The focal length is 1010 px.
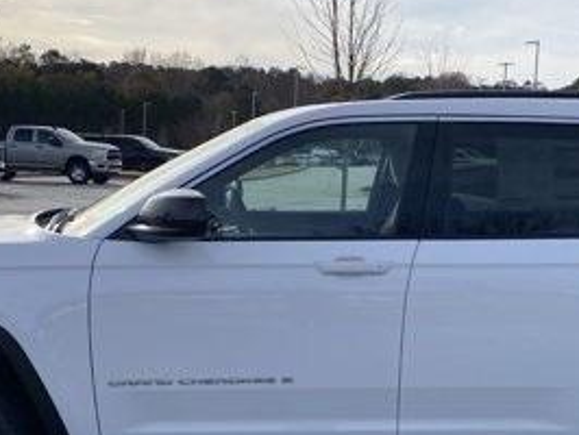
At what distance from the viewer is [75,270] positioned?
3967 mm

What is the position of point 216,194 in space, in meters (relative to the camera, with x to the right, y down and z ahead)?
(-0.29, -0.09, 4.07)

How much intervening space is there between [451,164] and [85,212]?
1.63 metres

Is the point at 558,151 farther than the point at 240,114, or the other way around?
the point at 240,114

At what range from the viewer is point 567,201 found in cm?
405

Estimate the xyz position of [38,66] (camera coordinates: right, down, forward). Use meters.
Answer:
(-17.01, -10.16, 71.39)

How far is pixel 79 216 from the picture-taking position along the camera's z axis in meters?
4.53

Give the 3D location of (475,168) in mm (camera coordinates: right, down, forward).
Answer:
(756, -198, 4071)

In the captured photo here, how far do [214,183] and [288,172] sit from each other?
30 centimetres

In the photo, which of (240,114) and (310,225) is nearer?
(310,225)

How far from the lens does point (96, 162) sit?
3705 centimetres

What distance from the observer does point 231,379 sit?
394cm

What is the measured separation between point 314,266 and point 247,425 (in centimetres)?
69

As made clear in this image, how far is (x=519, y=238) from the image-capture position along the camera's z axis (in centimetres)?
398

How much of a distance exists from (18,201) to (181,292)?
23.4 metres

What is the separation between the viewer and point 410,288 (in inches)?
154

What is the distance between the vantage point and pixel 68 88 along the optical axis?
63.2 metres

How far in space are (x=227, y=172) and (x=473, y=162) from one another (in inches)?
39.1

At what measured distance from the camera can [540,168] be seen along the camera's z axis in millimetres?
4078

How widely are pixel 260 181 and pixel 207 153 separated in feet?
0.91
